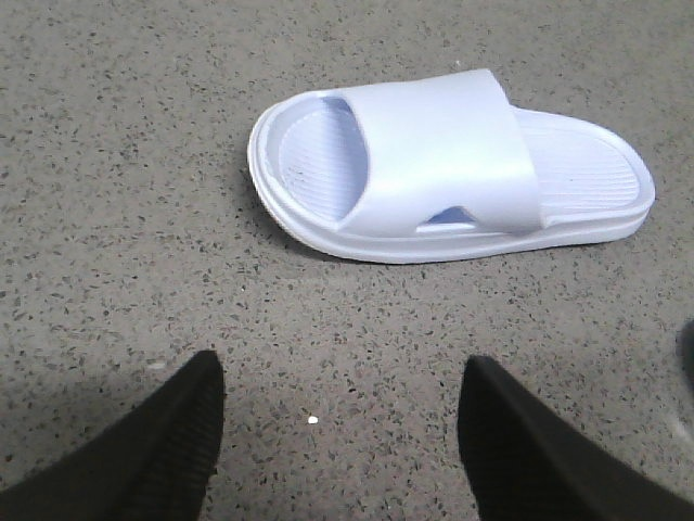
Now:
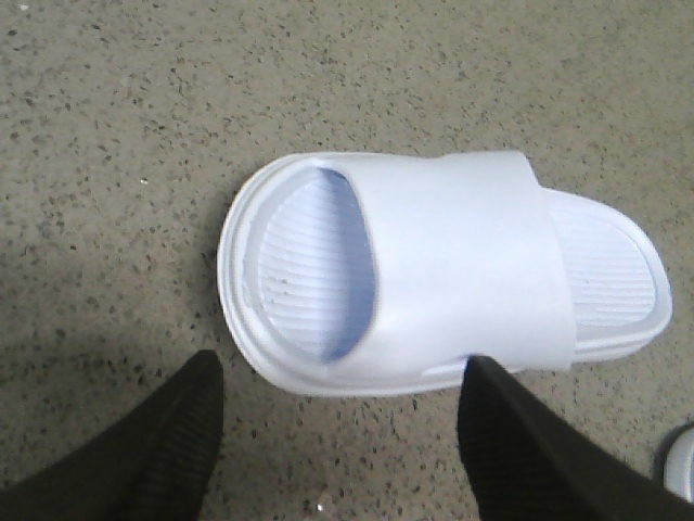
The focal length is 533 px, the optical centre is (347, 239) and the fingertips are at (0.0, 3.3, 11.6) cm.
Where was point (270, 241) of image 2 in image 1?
[287, 146]
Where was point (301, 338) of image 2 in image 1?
[318, 208]
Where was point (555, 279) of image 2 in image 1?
[517, 155]
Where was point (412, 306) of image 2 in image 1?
[398, 171]
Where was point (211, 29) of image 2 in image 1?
[235, 23]
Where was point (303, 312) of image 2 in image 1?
[317, 193]
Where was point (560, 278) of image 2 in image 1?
[521, 154]
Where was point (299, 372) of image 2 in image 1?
[316, 225]
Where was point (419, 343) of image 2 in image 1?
[407, 197]
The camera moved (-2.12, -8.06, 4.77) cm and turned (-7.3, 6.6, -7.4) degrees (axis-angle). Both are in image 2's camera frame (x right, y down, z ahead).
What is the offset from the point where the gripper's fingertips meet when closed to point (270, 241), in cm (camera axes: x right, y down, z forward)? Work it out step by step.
Match in image 1: (287, 146)
Lens distortion: small
Without the rotation = (287, 146) rotated by (7.3, -6.6, 7.4) degrees = (239, 60)
Shift in y = 60 − 241 = -181 px
Pixels from centre = 60 − 239 = -179 px
Depth = (focal length × move down − pixels from centre × move ahead) / shift = (533 × (-8.06) − (-179) × 4.77) / (-181) = (-4295.98 − (-853.83)) / (-181) = -3442.15 / (-181) = 19.0 cm
Right of the camera = (x − centre x) × depth / focal length = (270 − 347) × 19.0 / 533 = -2.7 cm
Down from the camera = (y − centre y) × depth / focal length = (241 − 239) × 19.0 / 533 = 0.1 cm
Offset = (right, down, depth) − fingertips = (-2.7, 0.1, 19.0) − (0.0, 3.3, 11.6) = (-2.7, -3.2, 7.4) cm
Between the fingers? no
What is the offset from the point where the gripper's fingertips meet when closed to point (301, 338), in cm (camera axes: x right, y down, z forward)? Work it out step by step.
Match in image 1: (318, 208)
Lens distortion: small
Without the rotation = (318, 208) rotated by (7.3, -6.6, 7.4) degrees = (264, 131)
Shift in y = 131 − 338 = -207 px
Pixels from centre = 131 − 239 = -108 px
Depth = (focal length × move down − pixels from centre × move ahead) / shift = (533 × (-8.06) − (-108) × 4.77) / (-207) = (-4295.98 − (-515.16)) / (-207) = -3780.82 / (-207) = 18.3 cm
Right of the camera = (x − centre x) × depth / focal length = (301 − 347) × 18.3 / 533 = -1.6 cm
Down from the camera = (y − centre y) × depth / focal length = (338 − 239) × 18.3 / 533 = 3.4 cm
Offset = (right, down, depth) − fingertips = (-1.6, 3.4, 18.3) − (0.0, 3.3, 11.6) = (-1.6, 0.1, 6.7) cm
Between the fingers? no
